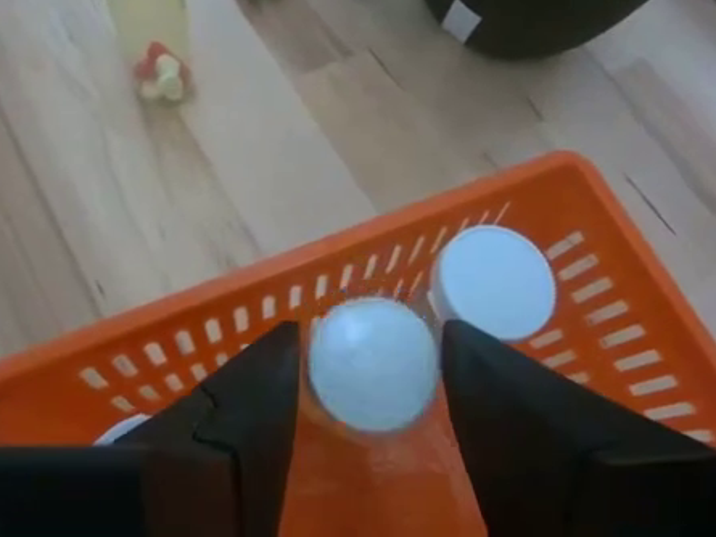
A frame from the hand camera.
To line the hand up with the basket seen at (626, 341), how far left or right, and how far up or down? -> right: 2.8 in / down: 0.6 in
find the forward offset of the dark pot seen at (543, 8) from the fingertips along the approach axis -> about 4.0 in
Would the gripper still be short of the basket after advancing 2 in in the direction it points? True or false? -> false
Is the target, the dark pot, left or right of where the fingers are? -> right
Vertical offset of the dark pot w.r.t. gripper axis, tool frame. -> up: 2.8 in
